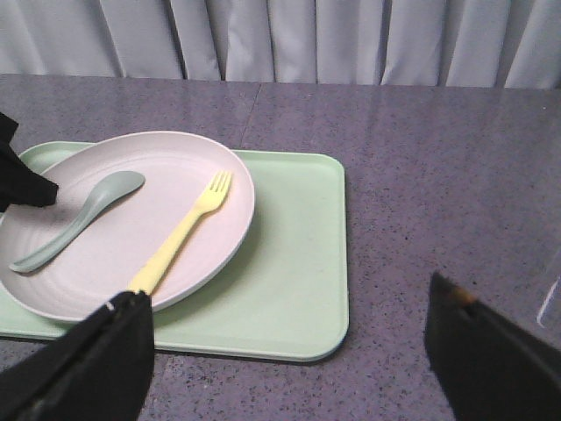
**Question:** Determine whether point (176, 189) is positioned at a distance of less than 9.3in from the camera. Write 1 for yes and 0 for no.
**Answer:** 0

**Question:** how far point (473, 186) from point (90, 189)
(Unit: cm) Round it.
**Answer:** From point (473, 186) to point (90, 189) it is 41cm.

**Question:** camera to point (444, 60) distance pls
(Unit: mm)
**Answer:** From the lens, point (444, 60) is about 687mm away.

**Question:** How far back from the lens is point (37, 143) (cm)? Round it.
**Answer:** The distance between the lens and point (37, 143) is 56cm.

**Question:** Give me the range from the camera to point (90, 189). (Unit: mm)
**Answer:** The distance from the camera to point (90, 189) is 456mm.

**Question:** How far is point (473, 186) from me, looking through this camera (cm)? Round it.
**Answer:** Measured from the camera, point (473, 186) is 48cm away.

